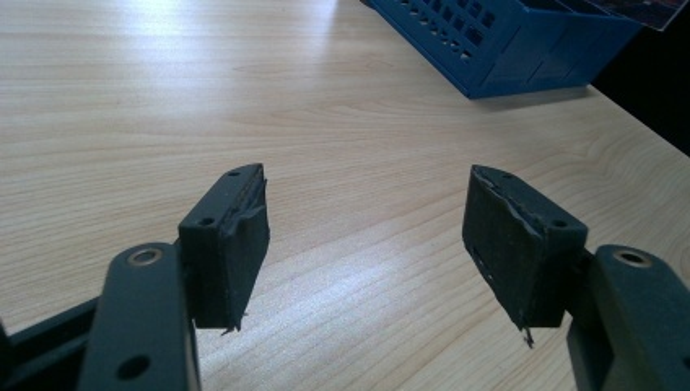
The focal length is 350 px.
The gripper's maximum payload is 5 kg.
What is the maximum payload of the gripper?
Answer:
5 kg
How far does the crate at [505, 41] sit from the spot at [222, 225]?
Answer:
31.6 cm
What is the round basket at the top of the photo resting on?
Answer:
The basket isn't round; it has straight sides and corners.
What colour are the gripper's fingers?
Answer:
The gripper's fingers are black.
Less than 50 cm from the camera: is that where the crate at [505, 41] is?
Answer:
Yes
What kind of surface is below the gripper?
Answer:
It is a light tabletop with a wood-grain pattern.
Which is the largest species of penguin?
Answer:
The emperor penguin
